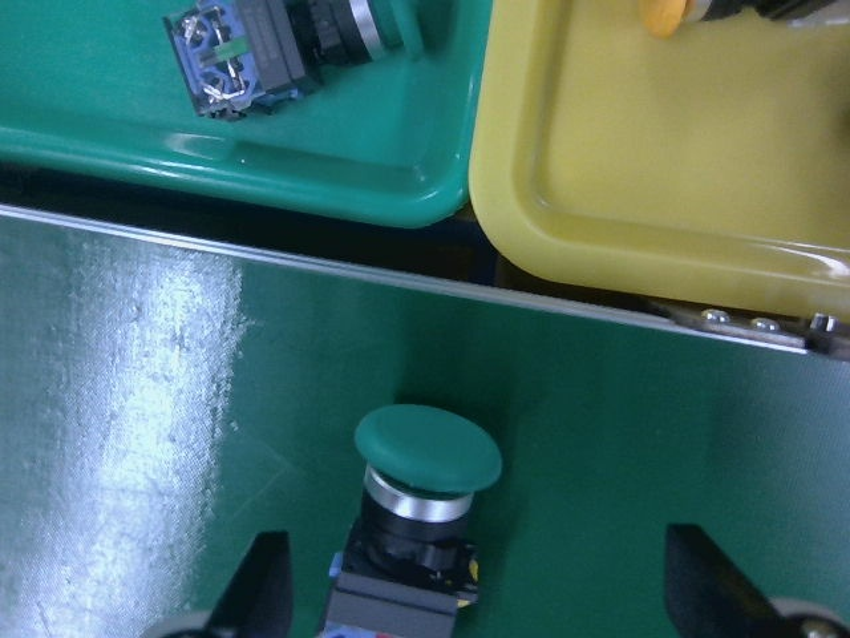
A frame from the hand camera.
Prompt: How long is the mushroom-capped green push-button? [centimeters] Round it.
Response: About 4cm, I think.

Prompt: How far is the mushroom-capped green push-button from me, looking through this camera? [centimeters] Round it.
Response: Around 16cm.

